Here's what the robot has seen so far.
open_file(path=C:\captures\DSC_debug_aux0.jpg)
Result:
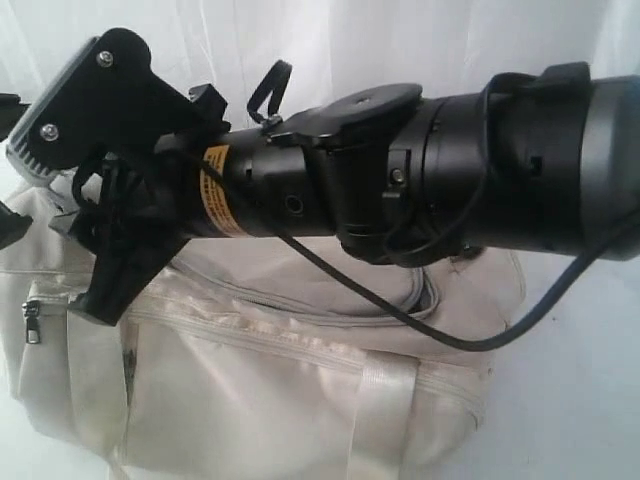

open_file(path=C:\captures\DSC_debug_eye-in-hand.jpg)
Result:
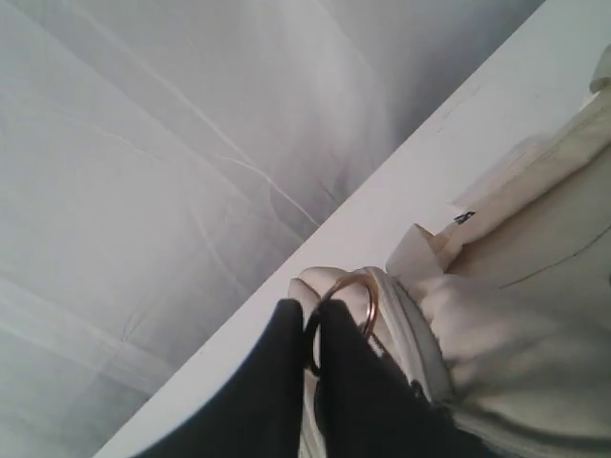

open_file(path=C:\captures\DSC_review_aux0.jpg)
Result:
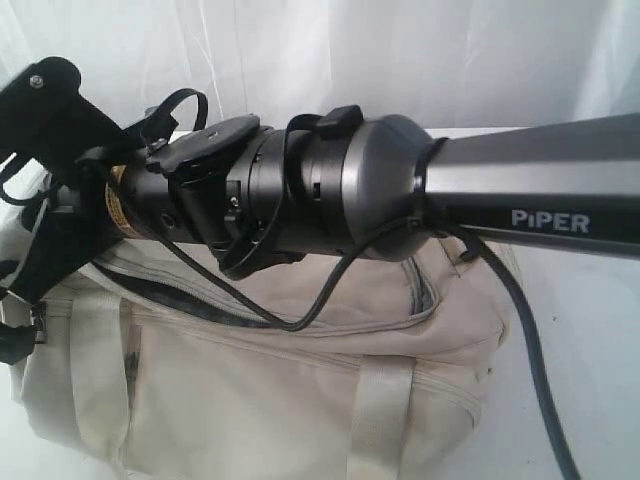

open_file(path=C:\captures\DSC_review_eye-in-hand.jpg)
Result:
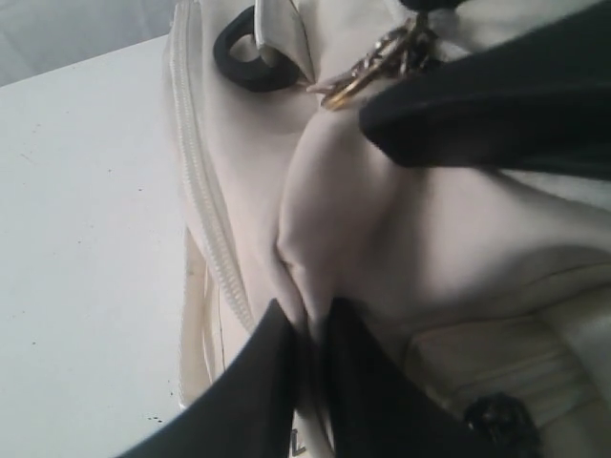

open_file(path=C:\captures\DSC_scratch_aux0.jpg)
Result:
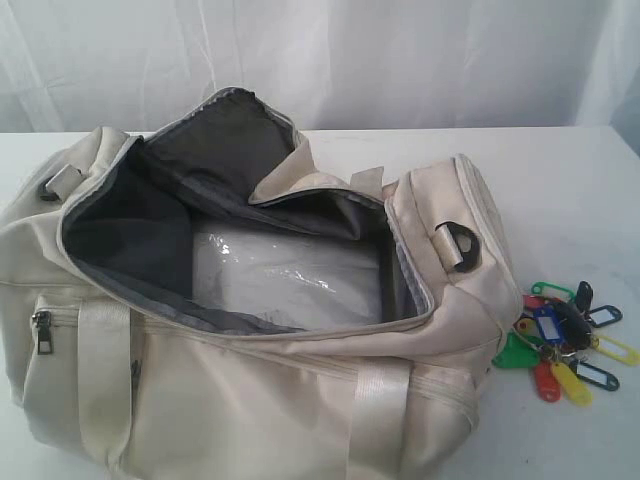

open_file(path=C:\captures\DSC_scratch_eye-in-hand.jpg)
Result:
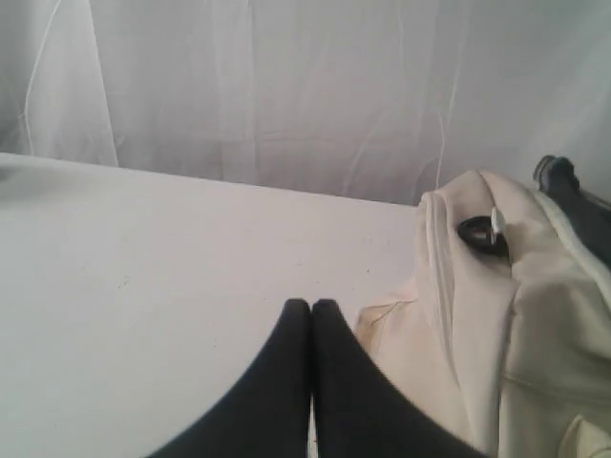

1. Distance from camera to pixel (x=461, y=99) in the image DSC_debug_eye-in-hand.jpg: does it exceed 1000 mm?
No.
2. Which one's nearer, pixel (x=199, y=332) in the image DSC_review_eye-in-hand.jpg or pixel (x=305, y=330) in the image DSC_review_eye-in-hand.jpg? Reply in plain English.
In the depth comparison of pixel (x=199, y=332) in the image DSC_review_eye-in-hand.jpg and pixel (x=305, y=330) in the image DSC_review_eye-in-hand.jpg, the closer one is pixel (x=305, y=330) in the image DSC_review_eye-in-hand.jpg.
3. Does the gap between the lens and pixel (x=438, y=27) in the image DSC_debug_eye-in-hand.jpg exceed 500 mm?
Yes.
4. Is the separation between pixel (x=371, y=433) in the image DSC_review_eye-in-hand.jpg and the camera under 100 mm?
Yes.
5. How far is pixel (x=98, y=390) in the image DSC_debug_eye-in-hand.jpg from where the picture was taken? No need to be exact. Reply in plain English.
The camera is separated from pixel (x=98, y=390) in the image DSC_debug_eye-in-hand.jpg by 688 mm.
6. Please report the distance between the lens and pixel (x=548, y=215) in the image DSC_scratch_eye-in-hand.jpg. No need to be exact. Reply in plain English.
Along the camera's viewing axis, pixel (x=548, y=215) in the image DSC_scratch_eye-in-hand.jpg is 311 mm out.
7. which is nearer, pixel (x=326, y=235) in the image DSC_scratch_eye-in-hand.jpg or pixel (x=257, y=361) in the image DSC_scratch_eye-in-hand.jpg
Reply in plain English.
Of the two, pixel (x=326, y=235) in the image DSC_scratch_eye-in-hand.jpg and pixel (x=257, y=361) in the image DSC_scratch_eye-in-hand.jpg, the one nearest the camera is pixel (x=257, y=361) in the image DSC_scratch_eye-in-hand.jpg.
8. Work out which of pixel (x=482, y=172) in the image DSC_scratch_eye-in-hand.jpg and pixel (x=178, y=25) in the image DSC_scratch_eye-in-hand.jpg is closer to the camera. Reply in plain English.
Comparing pixel (x=482, y=172) in the image DSC_scratch_eye-in-hand.jpg with pixel (x=178, y=25) in the image DSC_scratch_eye-in-hand.jpg, the nearer to the camera is pixel (x=482, y=172) in the image DSC_scratch_eye-in-hand.jpg.
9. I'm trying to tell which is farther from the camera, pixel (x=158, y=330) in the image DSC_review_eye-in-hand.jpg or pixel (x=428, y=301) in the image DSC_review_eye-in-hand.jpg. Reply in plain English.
Of pixel (x=158, y=330) in the image DSC_review_eye-in-hand.jpg and pixel (x=428, y=301) in the image DSC_review_eye-in-hand.jpg, the one sitting further away is pixel (x=158, y=330) in the image DSC_review_eye-in-hand.jpg.
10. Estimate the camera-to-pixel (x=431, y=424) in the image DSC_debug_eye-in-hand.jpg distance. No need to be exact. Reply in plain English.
Looking through the camera, pixel (x=431, y=424) in the image DSC_debug_eye-in-hand.jpg is about 67 mm away.
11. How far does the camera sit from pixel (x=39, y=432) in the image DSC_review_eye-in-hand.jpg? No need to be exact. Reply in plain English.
In camera coordinates, pixel (x=39, y=432) in the image DSC_review_eye-in-hand.jpg has a depth of 291 mm.
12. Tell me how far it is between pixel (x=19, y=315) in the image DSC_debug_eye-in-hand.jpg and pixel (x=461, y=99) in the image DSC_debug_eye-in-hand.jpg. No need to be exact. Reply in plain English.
The distance from pixel (x=19, y=315) in the image DSC_debug_eye-in-hand.jpg to pixel (x=461, y=99) in the image DSC_debug_eye-in-hand.jpg is 654 mm.
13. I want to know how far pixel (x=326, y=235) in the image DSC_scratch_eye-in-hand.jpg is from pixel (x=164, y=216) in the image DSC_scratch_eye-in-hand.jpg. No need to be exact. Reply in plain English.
The real-world distance between pixel (x=326, y=235) in the image DSC_scratch_eye-in-hand.jpg and pixel (x=164, y=216) in the image DSC_scratch_eye-in-hand.jpg is approximately 227 mm.
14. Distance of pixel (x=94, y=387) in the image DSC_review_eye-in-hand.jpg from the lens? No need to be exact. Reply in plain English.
Pixel (x=94, y=387) in the image DSC_review_eye-in-hand.jpg has a depth from the camera of 300 mm.
